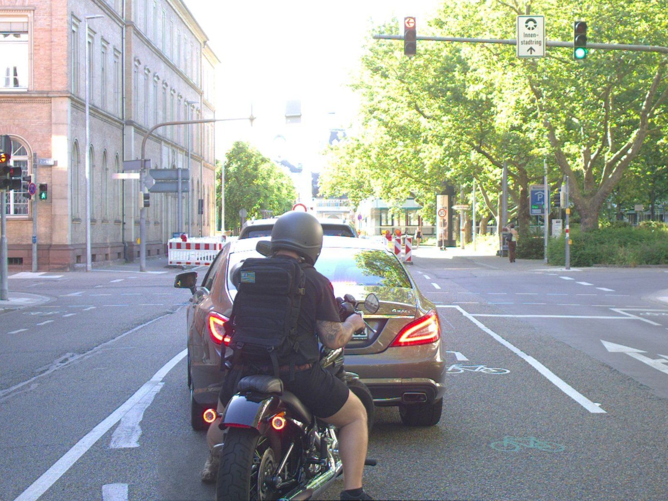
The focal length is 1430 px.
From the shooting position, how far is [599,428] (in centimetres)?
1082

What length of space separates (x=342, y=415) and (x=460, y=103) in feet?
211

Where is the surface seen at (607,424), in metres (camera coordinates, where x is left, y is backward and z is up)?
(-2.13, -11.14, -1.35)

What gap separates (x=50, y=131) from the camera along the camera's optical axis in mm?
48440

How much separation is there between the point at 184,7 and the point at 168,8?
5947mm

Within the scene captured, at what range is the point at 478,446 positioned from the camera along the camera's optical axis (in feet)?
32.4

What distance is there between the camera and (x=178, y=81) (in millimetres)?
72048

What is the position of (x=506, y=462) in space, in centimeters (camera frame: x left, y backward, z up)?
(-112, -933, -138)

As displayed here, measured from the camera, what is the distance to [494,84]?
6047 cm

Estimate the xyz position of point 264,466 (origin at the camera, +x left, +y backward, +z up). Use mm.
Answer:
(325, -6652, -998)

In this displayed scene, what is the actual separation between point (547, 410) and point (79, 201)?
125 feet

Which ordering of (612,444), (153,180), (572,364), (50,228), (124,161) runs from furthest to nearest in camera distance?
(153,180)
(124,161)
(50,228)
(572,364)
(612,444)

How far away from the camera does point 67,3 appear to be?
158 feet

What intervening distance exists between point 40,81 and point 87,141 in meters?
2.62

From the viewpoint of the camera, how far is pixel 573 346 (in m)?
18.4

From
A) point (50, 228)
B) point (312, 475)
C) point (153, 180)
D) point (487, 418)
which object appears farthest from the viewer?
point (153, 180)

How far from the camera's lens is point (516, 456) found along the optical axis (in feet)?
31.5

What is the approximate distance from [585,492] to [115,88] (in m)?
48.6

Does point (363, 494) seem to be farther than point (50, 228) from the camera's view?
No

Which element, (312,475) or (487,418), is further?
(487,418)

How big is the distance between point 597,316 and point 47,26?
28.8 m

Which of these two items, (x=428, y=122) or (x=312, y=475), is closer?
(x=312, y=475)

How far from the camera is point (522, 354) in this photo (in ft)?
55.9
